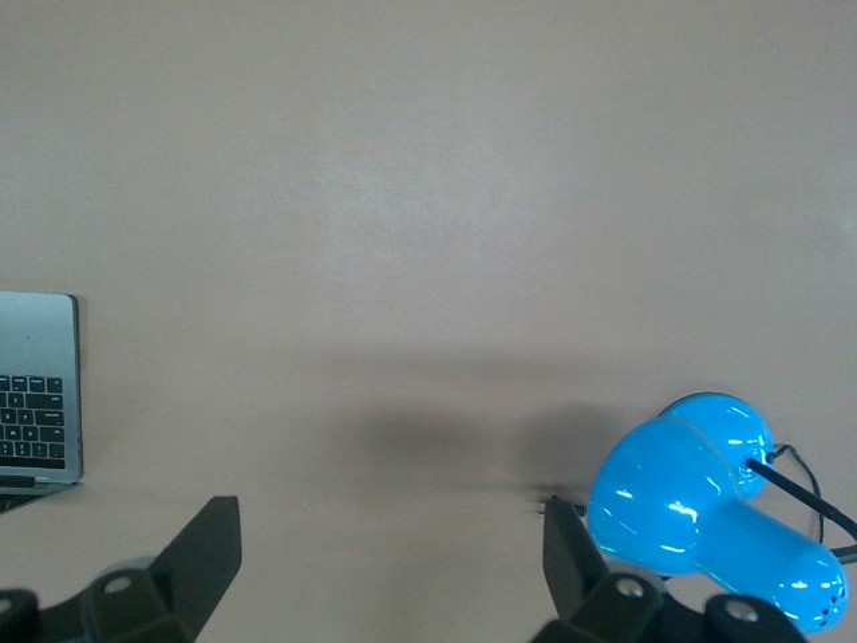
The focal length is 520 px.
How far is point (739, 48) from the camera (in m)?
0.52
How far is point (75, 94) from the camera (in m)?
0.53
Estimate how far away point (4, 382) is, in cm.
55.6
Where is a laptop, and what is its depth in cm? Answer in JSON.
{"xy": [40, 369], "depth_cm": 55.5}
